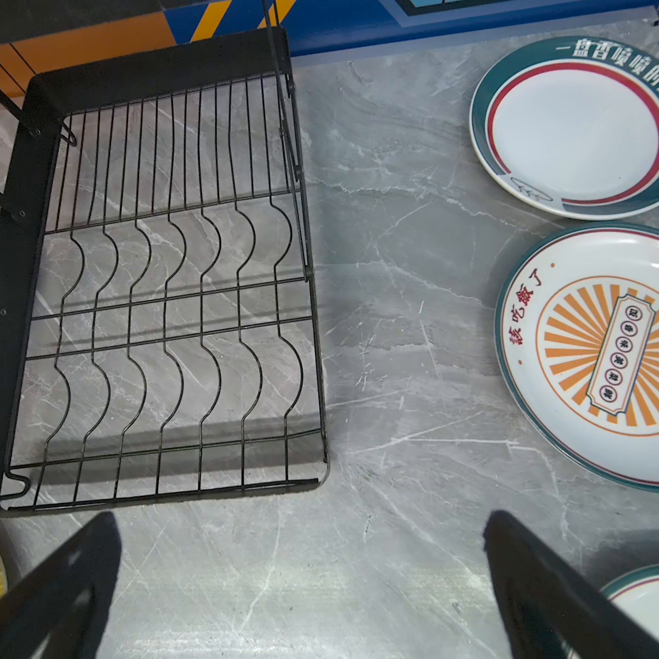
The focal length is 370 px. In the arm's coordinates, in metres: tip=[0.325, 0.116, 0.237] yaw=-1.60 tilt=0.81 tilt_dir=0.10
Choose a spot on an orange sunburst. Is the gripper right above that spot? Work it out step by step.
Orange sunburst: at (640, 356)
Where the gripper would land: (342, 482)
Error right in the picture ~ 0.247 m
Error up in the picture ~ 0.092 m
Picture right, in the arm's axes = (cos(yaw), sin(yaw)) = (cos(-1.60), sin(-1.60)) = (-0.029, -1.000)
Picture up, in the arm's axes = (-sin(yaw), cos(yaw)) = (1.000, -0.029)
Move = error right * picture right + error up * picture up = 0.247 * (-0.029, -1.000) + 0.092 * (1.000, -0.029) = (0.085, -0.250) m
New position = tip + move = (0.325, 0.116) + (0.085, -0.250) = (0.410, -0.134) m
Distance to move = sqrt(0.085**2 + (-0.250)**2) = 0.264 m
Lined up (within 0.02 m)? 0.264 >= 0.02, so no
